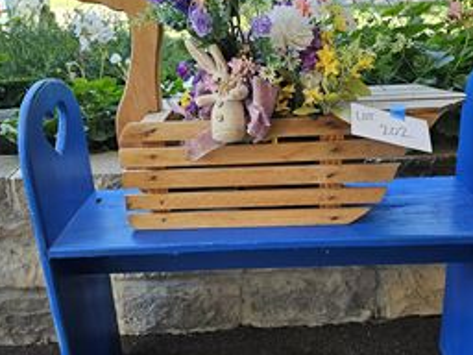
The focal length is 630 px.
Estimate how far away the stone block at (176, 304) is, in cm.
168.3
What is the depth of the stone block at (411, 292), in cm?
168.5
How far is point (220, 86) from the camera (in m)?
1.05
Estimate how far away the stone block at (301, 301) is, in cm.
168.3
